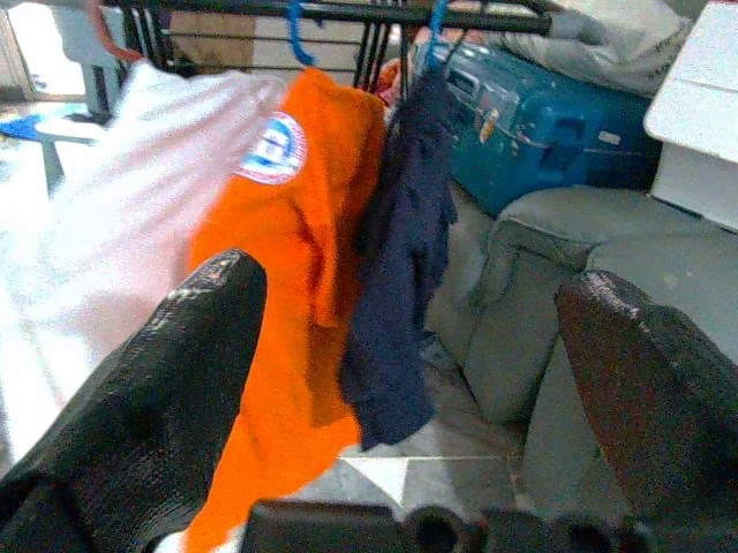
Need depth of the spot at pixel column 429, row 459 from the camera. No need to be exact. 96 centimetres.
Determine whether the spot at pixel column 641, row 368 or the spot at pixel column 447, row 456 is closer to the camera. The spot at pixel column 641, row 368.
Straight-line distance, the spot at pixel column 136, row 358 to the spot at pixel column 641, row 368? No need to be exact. 8 centimetres.
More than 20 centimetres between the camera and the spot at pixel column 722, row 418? No.
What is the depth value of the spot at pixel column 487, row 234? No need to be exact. 92 centimetres.
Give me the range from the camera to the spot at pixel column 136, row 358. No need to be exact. 6 centimetres.
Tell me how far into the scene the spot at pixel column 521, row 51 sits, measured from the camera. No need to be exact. 100 centimetres.
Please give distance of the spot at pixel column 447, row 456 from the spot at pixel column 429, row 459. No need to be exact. 4 centimetres.
